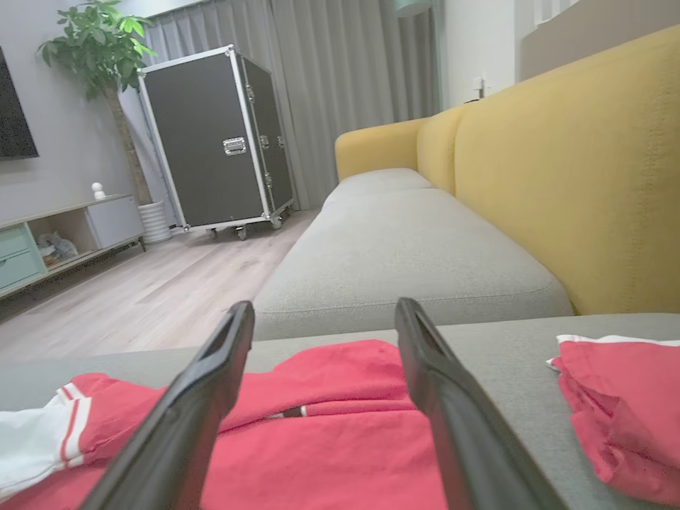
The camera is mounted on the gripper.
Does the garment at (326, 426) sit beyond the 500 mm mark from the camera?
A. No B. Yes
A.
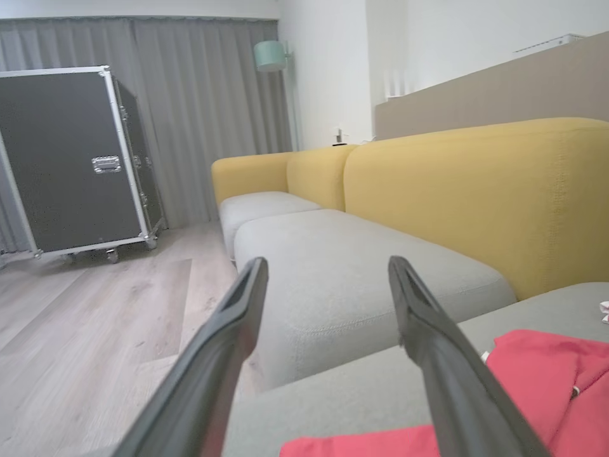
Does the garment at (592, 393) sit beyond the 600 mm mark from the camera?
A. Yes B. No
B.
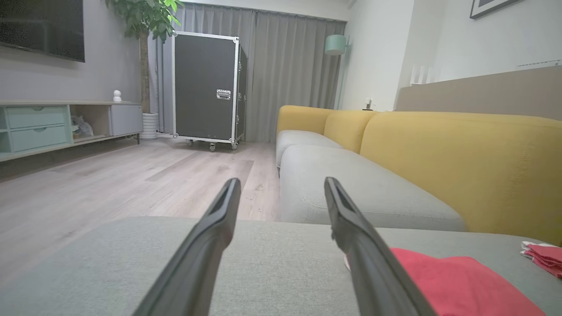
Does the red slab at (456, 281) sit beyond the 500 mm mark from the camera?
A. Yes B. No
B.
